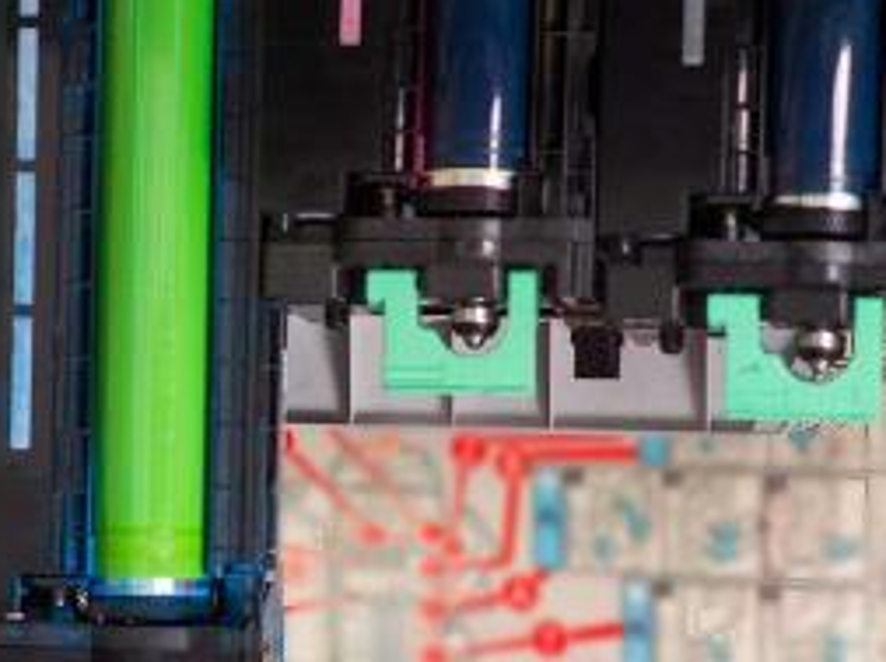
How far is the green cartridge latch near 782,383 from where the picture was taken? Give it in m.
1.004 m
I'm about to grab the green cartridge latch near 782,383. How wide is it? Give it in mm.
55 mm
